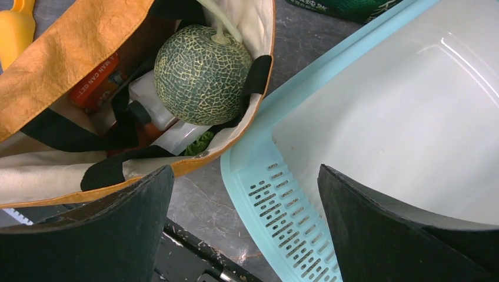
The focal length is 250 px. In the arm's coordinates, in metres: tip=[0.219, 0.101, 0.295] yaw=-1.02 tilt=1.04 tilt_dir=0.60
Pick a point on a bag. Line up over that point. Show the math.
Bag: pixel (57, 170)
Going straight down, the gripper lands at: (257, 177)
Gap right in the image ≈ -0.172 m
Gap up in the image ≈ 0.005 m
Image right, in the arm's axes = (cos(yaw), sin(yaw)) = (cos(-1.02), sin(-1.02)) = (0.523, -0.852)
Image up, in the arm's axes = (-sin(yaw), cos(yaw)) = (0.852, 0.523)
Move = gap right × image right + gap up × image up = -0.172 × (0.523, -0.852) + 0.005 × (0.852, 0.523) = (-0.086, 0.149) m
Goal = tip + move = (0.219, 0.101) + (-0.086, 0.149) = (0.133, 0.250) m
Length of the move = √((-0.086)² + 0.149²) = 0.172 m
Lined up already (within 0.02 m)? 0.172 ≥ 0.02, so no
